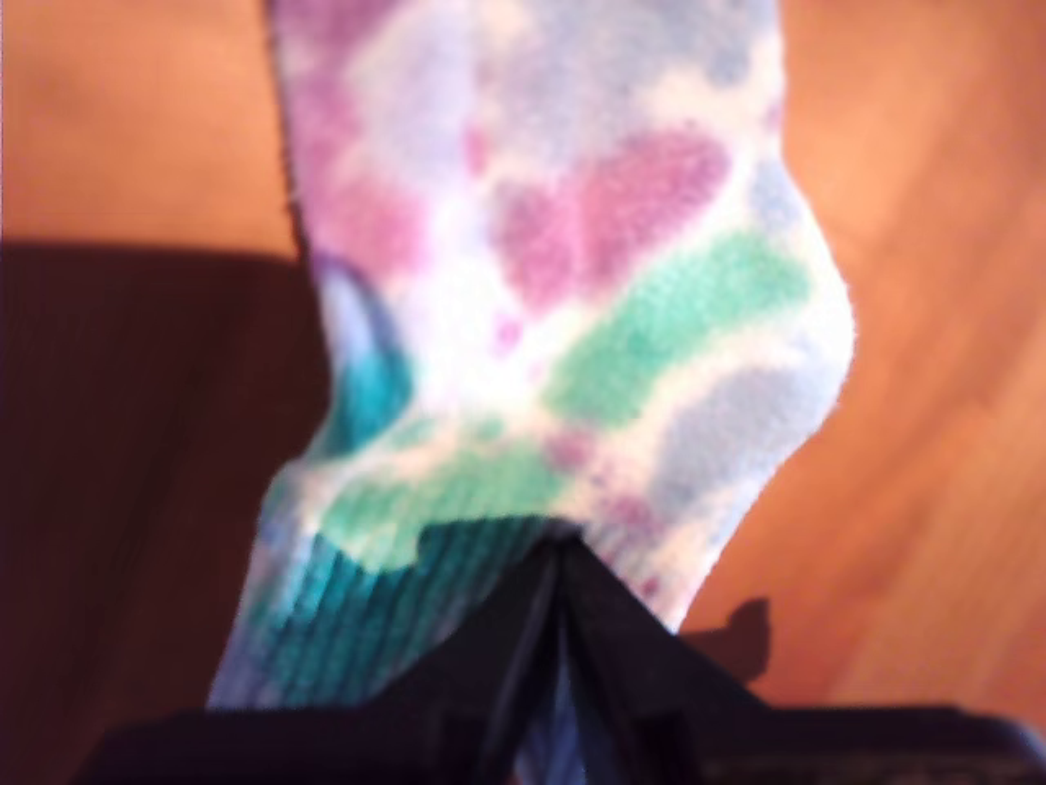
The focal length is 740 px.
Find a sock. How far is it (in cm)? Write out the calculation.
Position in the image: (582, 295)
Edge pixels: (330, 353), (849, 353)
Size in pixels = 849 - 330 = 519 px
True size ≈ 8.4 cm
Distance from the camera = focal length · true size / size in pixels = 740 · 8.4 / 519 = 12.0 cm
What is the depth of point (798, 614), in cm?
15.4
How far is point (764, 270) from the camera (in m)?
0.118
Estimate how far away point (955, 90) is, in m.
0.128
